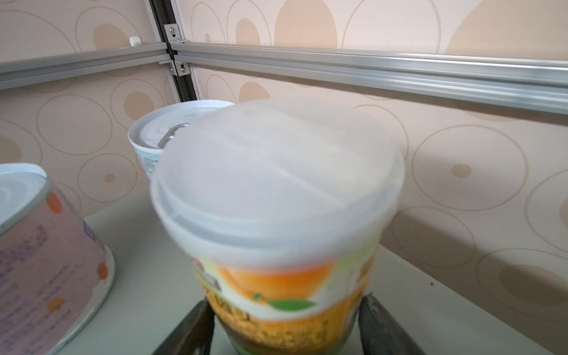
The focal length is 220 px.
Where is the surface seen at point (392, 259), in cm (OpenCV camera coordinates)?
(6.6, 4.7, 13.2)

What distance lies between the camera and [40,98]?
375mm

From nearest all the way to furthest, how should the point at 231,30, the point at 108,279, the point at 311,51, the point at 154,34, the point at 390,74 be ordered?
the point at 108,279 → the point at 390,74 → the point at 311,51 → the point at 231,30 → the point at 154,34

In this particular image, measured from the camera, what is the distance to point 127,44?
0.435m

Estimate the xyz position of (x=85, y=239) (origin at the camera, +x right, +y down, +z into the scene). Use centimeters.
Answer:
(-10.6, 3.1, 11.9)

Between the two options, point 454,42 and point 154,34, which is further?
point 154,34

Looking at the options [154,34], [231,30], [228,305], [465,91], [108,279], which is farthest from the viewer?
[154,34]

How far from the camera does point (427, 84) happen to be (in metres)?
0.207

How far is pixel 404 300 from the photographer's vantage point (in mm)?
112

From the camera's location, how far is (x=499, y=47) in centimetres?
18.7

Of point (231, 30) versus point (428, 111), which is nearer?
point (428, 111)

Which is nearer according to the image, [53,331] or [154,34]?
[53,331]

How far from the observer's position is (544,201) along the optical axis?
21.4 centimetres

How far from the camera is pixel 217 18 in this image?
0.386 metres

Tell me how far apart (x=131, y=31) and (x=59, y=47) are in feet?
0.381

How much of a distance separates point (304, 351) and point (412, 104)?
0.262 metres

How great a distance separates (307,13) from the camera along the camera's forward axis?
0.923ft

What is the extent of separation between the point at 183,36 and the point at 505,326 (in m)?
0.589

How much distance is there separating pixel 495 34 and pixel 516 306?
31.1cm

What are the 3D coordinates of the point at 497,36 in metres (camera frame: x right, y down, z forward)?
(0.180, -0.111, 0.185)

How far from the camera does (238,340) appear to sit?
7.6 cm

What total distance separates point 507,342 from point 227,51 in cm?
42.6

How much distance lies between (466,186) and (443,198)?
0.030 metres
